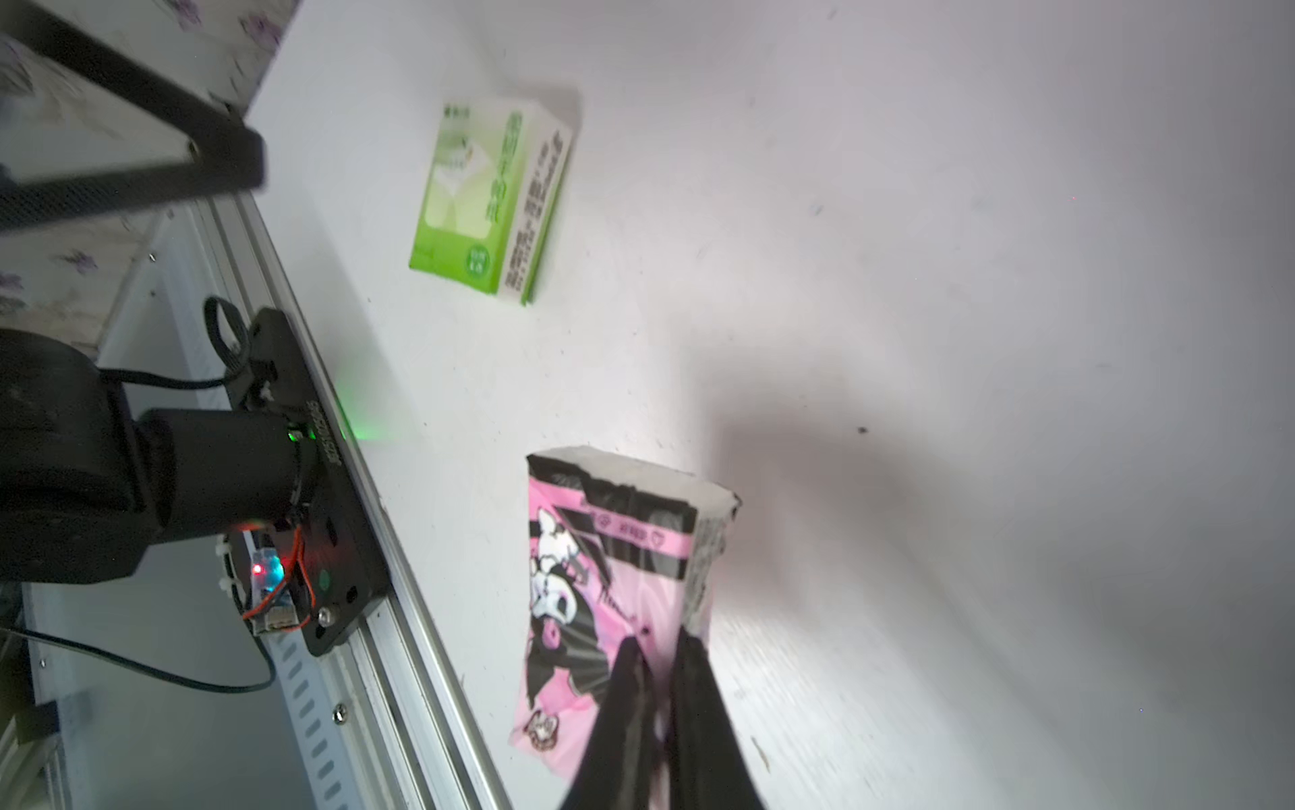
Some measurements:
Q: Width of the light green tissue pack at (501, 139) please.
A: About 53 millimeters.
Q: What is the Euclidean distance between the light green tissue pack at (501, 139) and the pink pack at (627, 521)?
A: About 154 millimeters, straight-line.
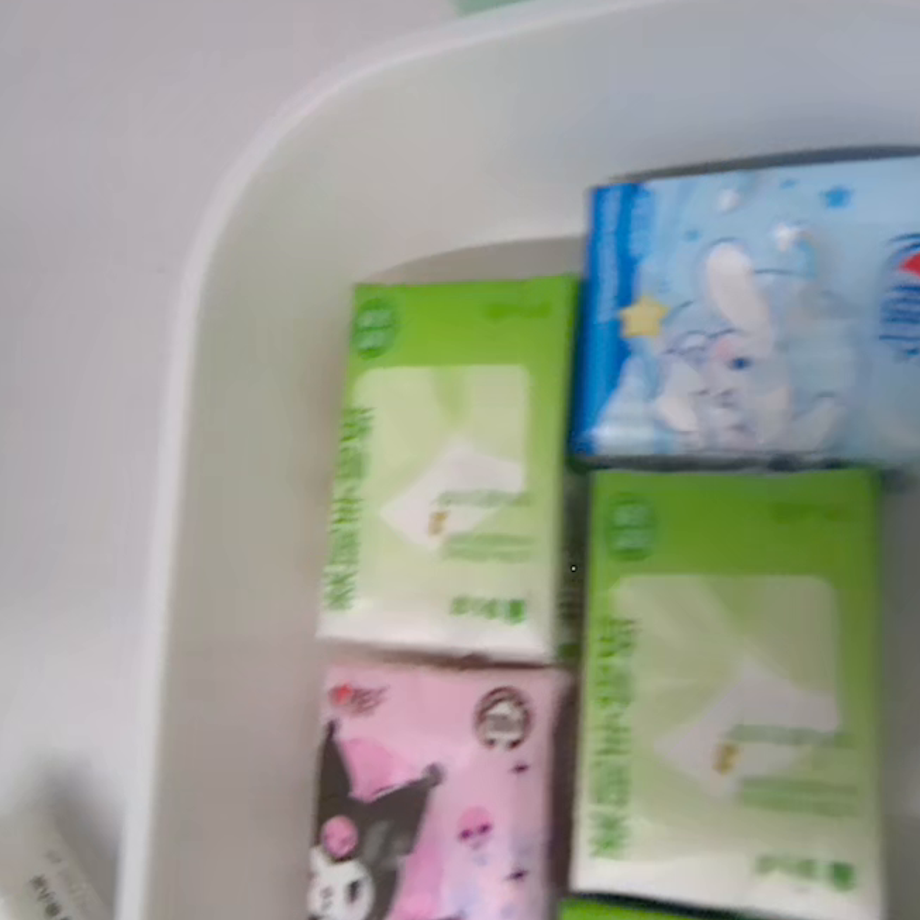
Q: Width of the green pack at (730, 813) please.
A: About 50 millimeters.
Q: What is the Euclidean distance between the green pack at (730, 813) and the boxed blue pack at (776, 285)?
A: About 86 millimeters, straight-line.
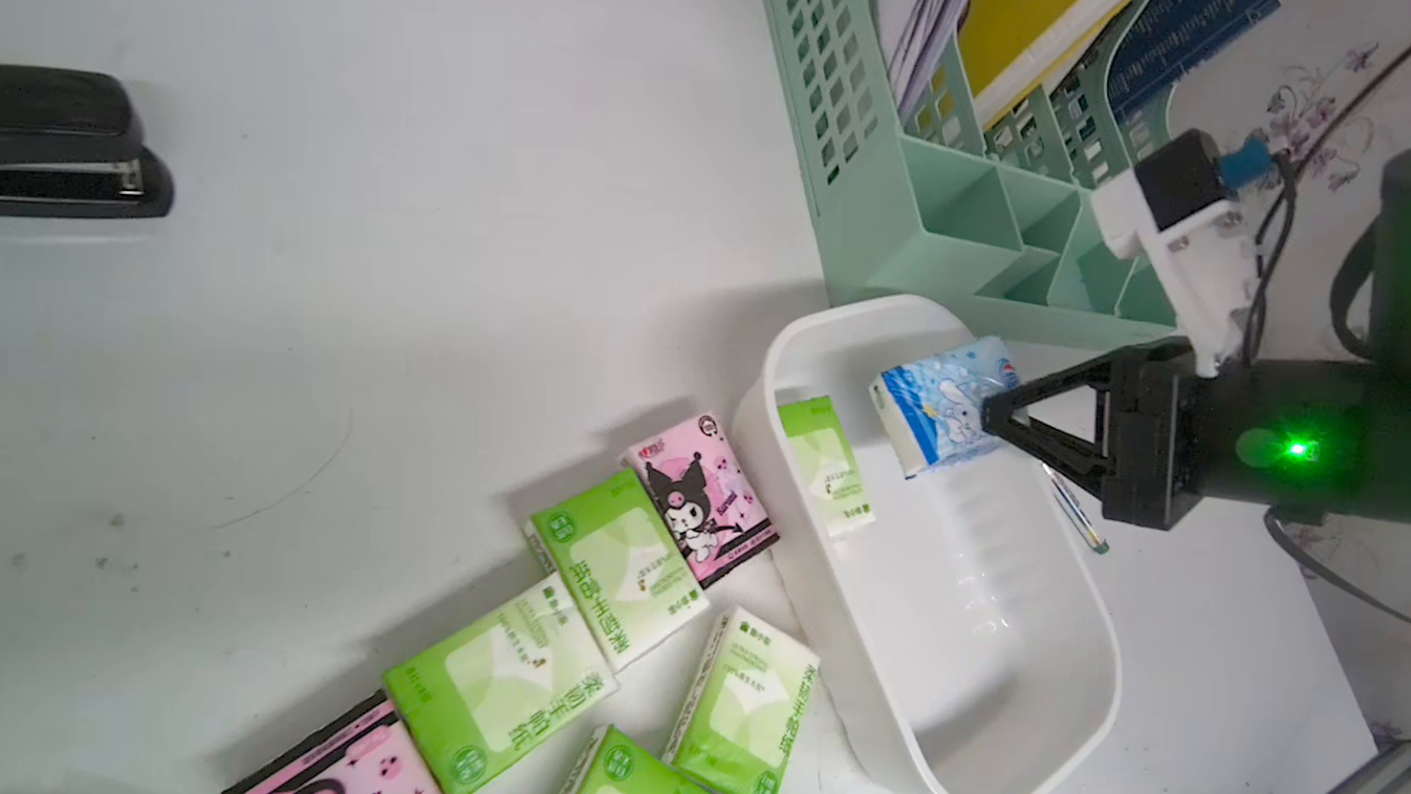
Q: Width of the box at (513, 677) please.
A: About 51 millimeters.
